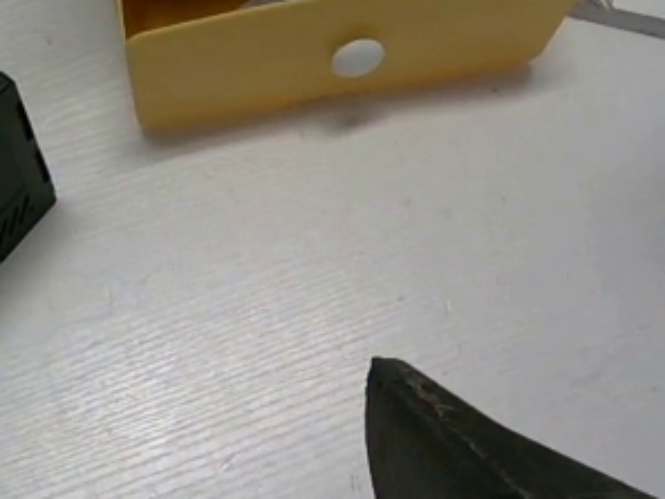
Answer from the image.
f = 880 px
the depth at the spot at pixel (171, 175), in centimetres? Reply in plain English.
The spot at pixel (171, 175) appears at a camera distance of 38.1 centimeters.
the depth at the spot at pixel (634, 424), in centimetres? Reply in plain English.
The spot at pixel (634, 424) appears at a camera distance of 36.5 centimeters.
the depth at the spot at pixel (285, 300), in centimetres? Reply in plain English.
The spot at pixel (285, 300) appears at a camera distance of 36.6 centimeters.
